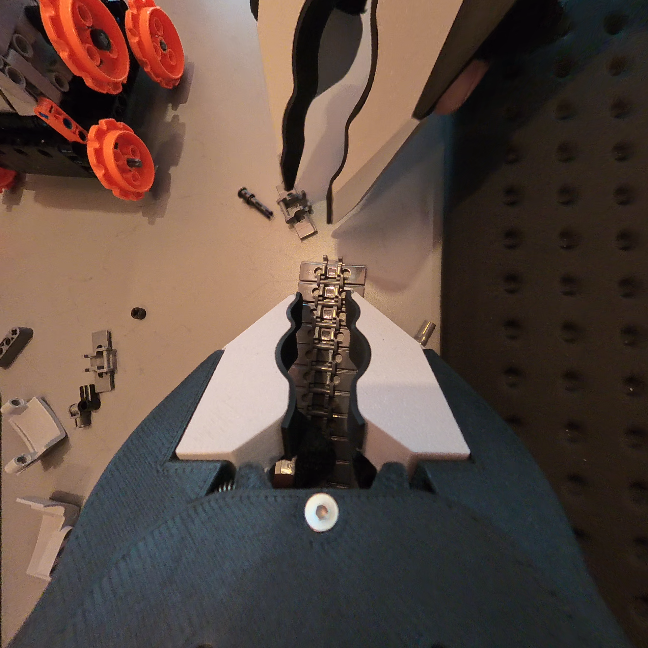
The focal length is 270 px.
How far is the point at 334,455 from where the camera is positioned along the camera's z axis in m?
0.147

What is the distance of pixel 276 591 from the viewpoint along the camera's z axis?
41 millimetres

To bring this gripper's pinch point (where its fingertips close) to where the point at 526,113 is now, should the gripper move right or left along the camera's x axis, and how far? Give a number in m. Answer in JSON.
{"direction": "right", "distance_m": 0.099}

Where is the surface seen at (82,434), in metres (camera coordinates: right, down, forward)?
(-0.152, 0.070, 0.171)

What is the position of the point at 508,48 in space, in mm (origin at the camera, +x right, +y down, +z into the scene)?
(93, -139, 137)

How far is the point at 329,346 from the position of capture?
0.152 m

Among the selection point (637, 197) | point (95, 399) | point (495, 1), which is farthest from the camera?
point (95, 399)

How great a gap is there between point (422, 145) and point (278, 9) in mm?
97

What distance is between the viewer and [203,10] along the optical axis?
0.191 m

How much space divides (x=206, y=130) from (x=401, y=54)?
147 mm

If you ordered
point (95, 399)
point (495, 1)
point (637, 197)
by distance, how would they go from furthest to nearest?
point (95, 399), point (637, 197), point (495, 1)

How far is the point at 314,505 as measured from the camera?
51 mm

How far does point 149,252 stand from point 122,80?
8.9 centimetres

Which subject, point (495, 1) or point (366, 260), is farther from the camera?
point (366, 260)

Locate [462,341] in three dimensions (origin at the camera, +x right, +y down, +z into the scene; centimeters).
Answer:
(6.8, 0.8, 13.3)

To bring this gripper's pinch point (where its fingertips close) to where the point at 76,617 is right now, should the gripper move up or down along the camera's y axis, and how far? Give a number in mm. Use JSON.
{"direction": "down", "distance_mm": 57}

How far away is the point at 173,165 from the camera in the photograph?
18.2 cm

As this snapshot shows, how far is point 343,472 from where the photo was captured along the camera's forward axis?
0.481 ft

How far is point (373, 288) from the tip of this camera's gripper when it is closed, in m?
0.029

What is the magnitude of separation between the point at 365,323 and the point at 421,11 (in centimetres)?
9.5

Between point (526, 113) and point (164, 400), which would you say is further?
point (526, 113)

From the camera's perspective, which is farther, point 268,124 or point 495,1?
point 268,124

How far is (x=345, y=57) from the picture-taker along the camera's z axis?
133mm

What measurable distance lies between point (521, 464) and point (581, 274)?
110 millimetres

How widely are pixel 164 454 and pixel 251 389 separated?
2.5 centimetres

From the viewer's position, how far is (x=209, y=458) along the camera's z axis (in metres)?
0.062

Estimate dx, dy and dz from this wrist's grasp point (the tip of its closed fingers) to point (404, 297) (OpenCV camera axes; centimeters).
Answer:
(4.5, 0.1, 0.1)
